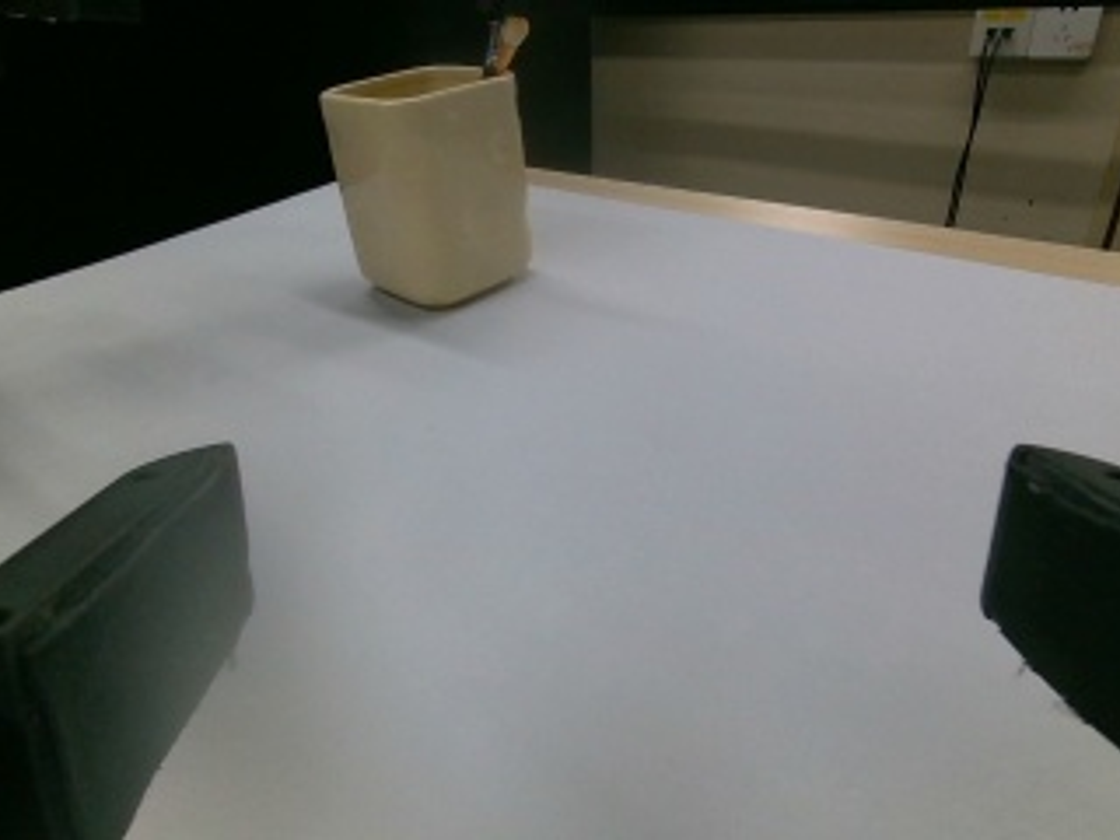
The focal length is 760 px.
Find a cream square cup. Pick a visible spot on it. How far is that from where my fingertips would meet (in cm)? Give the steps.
Where the fingertips would meet: at (605, 463), depth ≈ 11.2 cm
Cream square cup: at (432, 180), depth ≈ 37.5 cm
Ahead = object depth - fingertip depth = 37.5 - 11.2 = 26.3 cm
Right of the fingertips ≈ -6.4 cm
Down from the fingertips ≈ -12.4 cm
Distance = sqrt(ahead^2 + right^2 + down^2) = sqrt(26.3^2 + (-6.4)^2 + (-12.4)^2) = 29.8 cm
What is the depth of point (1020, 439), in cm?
27.2
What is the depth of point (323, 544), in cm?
26.2
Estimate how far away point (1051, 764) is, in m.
0.17
